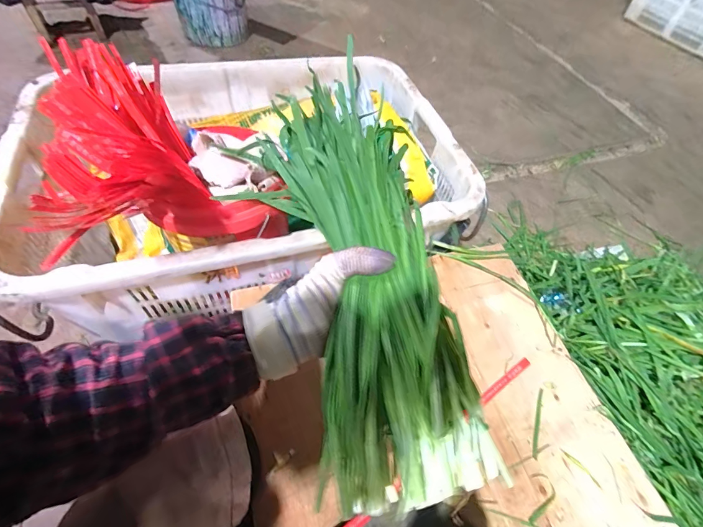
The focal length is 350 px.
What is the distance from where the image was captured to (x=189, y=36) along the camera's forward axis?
4.635 feet

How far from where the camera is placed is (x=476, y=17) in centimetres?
171.0

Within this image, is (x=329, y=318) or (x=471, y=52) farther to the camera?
(x=471, y=52)

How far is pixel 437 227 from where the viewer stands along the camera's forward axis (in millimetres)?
530

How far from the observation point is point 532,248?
0.92m

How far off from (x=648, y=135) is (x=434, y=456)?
157.4 centimetres

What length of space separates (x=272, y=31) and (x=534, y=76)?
1064 mm

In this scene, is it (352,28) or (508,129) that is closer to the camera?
(508,129)

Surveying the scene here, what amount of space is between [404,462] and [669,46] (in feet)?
7.96

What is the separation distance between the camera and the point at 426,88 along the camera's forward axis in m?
1.41

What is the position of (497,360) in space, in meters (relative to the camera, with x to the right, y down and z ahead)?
(0.206, 0.137, 0.491)

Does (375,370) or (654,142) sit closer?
(375,370)

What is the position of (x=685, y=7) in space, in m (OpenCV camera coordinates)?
(1.534, -1.174, 1.624)

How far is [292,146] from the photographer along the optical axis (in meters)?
0.41

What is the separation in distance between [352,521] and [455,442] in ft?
0.63

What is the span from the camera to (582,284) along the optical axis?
0.59m

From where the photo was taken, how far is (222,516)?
1.061 ft

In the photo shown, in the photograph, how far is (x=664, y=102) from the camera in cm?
144.8

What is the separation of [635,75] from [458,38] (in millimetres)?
813

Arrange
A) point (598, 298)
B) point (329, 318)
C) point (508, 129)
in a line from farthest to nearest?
1. point (508, 129)
2. point (598, 298)
3. point (329, 318)

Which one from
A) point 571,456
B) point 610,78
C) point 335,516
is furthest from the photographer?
point 610,78

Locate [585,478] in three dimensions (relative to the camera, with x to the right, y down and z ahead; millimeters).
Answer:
(280, 257, 410)

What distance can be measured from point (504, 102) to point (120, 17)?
5.003 ft
